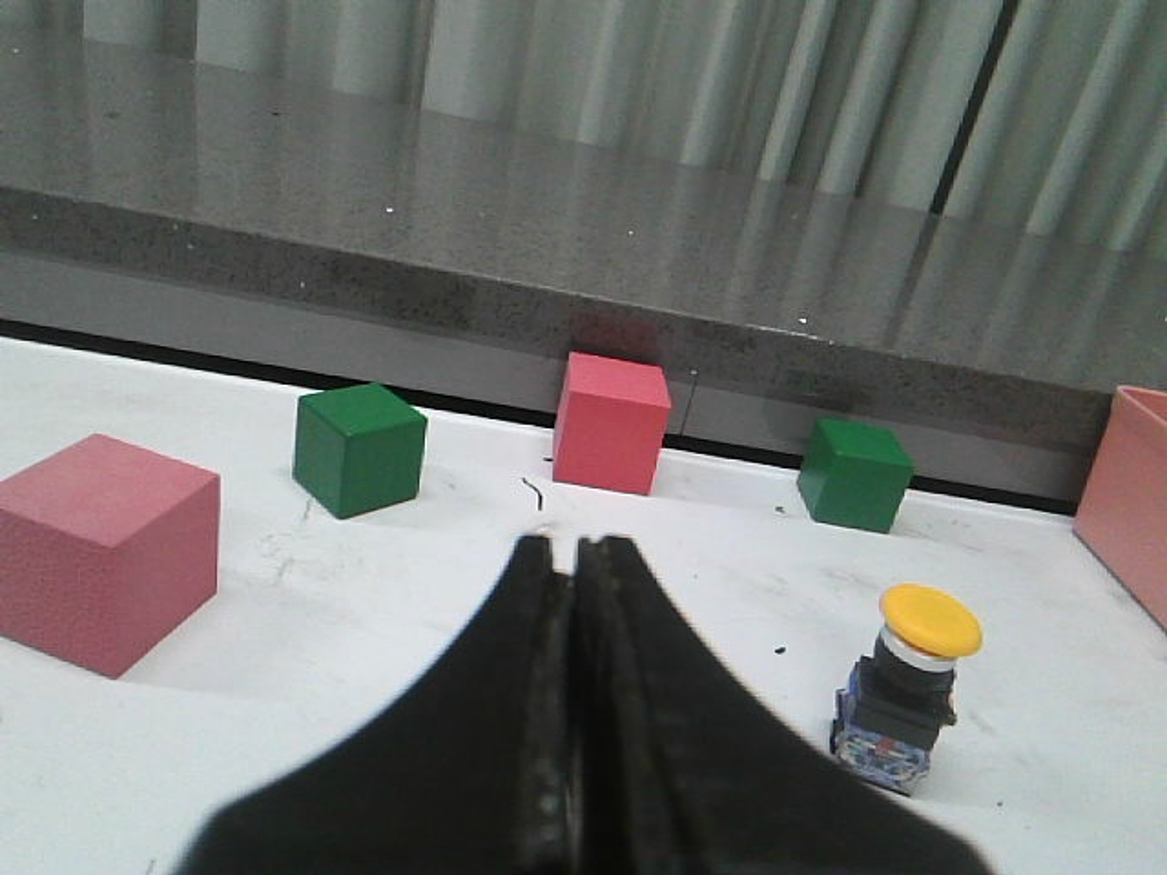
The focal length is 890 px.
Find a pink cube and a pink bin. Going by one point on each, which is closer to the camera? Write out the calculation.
Pink cube: at (106, 524), depth: about 31.9 cm
Pink bin: at (1120, 524), depth: about 54.9 cm
Compare the depths: 31.9 < 54.9
Closer to the camera: pink cube
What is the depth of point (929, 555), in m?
0.537
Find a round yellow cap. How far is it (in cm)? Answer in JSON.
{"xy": [921, 615], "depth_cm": 34.0}
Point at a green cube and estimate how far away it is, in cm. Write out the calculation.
Pixel: (358, 436)
Opposite edges: (360, 385), (360, 513)
Span in the image = 513 - 385 = 128 px
Actual span: about 6.8 cm
Depth = focal length * actual span / span in the image = 890 * 6.8 / 128 = 47.3 cm
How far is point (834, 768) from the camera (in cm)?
6.9
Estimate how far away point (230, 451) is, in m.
0.488
